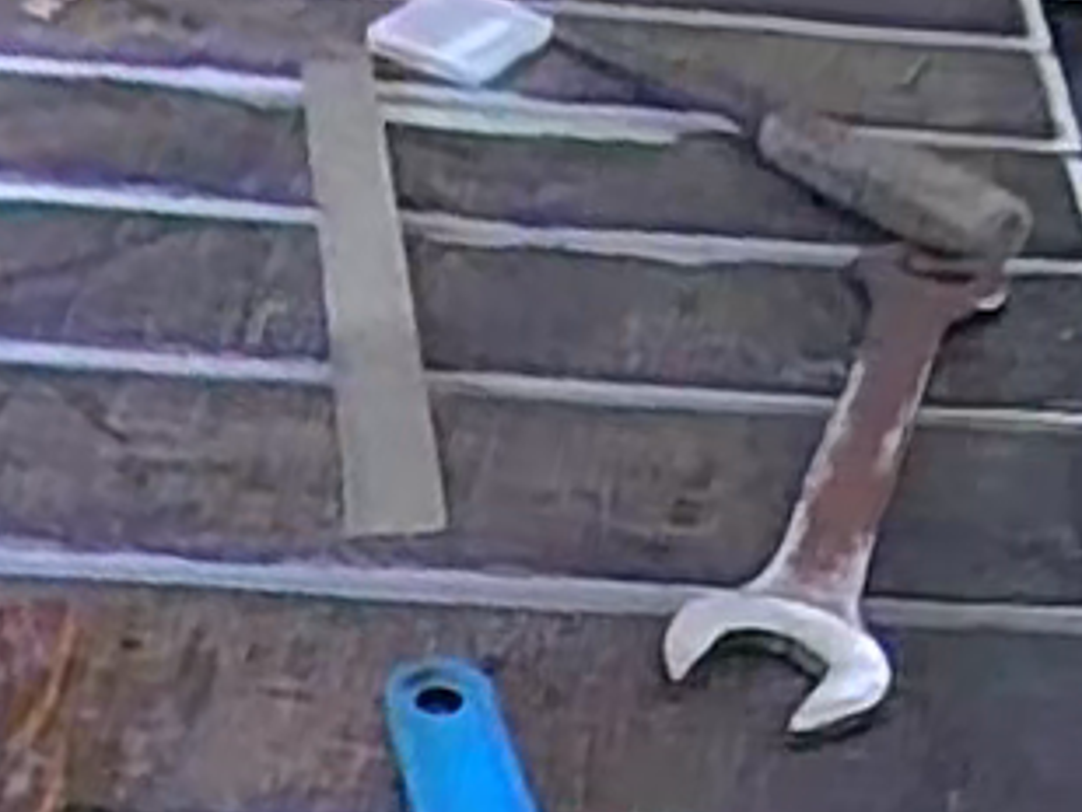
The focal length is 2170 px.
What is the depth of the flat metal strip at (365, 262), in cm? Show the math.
Edge pixels: (350, 49), (394, 534)
Actual size across the view ≈ 15.9 cm
Size in pixels = √((394 − 350)² + (534 − 49)²) = 487 px
Depth = focal length × actual size / size in pixels = 2170 × 15.9 / 487 = 70.8 cm
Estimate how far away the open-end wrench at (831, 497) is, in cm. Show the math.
Edge pixels: (993, 265), (791, 732)
Actual size across the view ≈ 15.0 cm
Size in pixels = √((993 − 791)² + (732 − 265)²) = 509 px
Depth = focal length × actual size / size in pixels = 2170 × 15.0 / 509 = 63.9 cm
